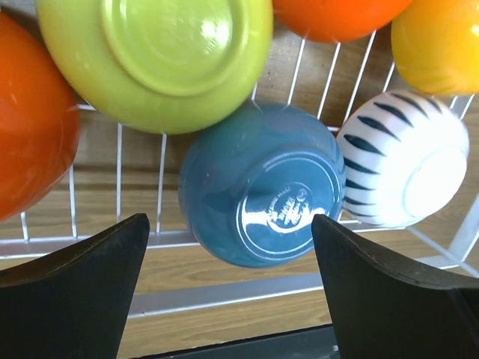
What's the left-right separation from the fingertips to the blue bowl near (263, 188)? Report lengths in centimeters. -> right: 1.8 cm
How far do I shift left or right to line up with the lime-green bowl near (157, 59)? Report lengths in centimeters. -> left: 2.4 cm
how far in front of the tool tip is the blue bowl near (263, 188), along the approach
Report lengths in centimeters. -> roughly 1.8 cm
